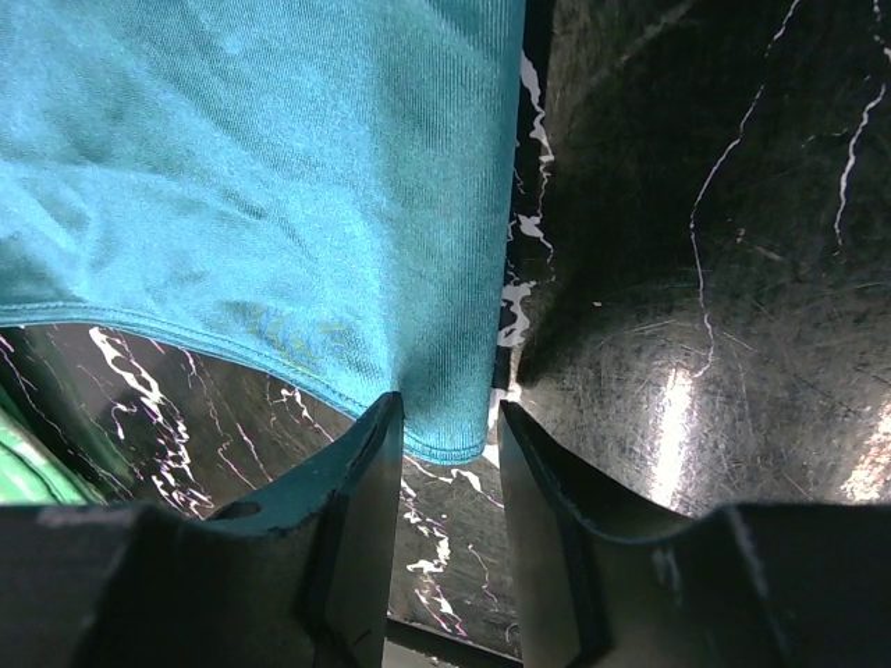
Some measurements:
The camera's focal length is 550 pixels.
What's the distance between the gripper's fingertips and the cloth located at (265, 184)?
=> 0.074m
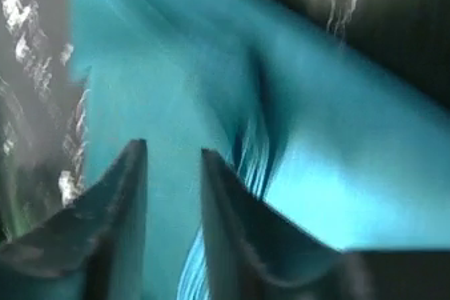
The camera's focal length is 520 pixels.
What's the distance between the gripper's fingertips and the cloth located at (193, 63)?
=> 0.028m
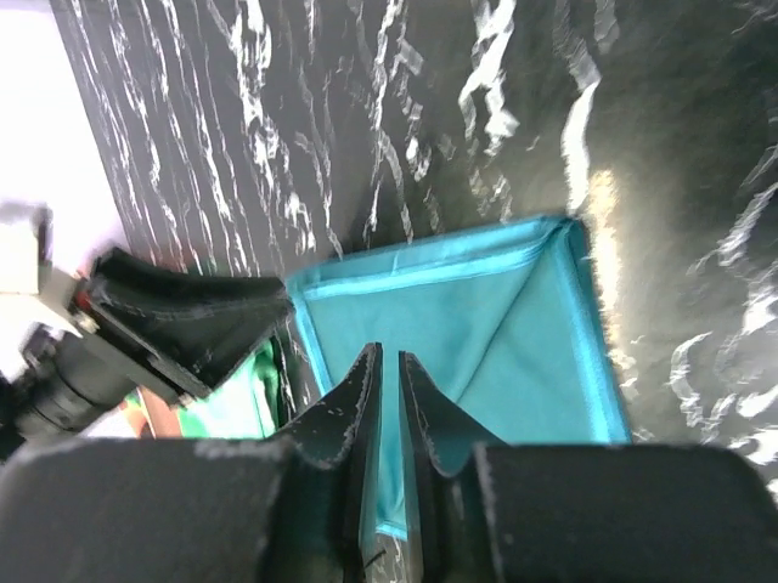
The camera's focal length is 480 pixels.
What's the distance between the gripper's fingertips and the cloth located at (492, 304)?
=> 0.111m
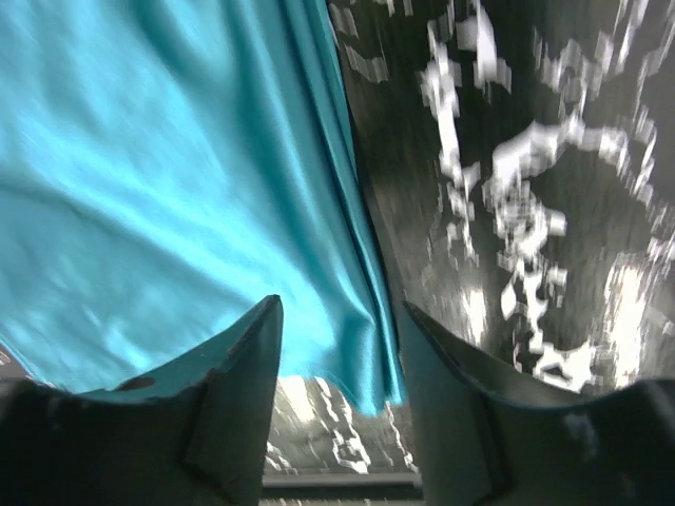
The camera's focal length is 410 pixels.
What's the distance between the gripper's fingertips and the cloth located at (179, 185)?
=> 0.084m
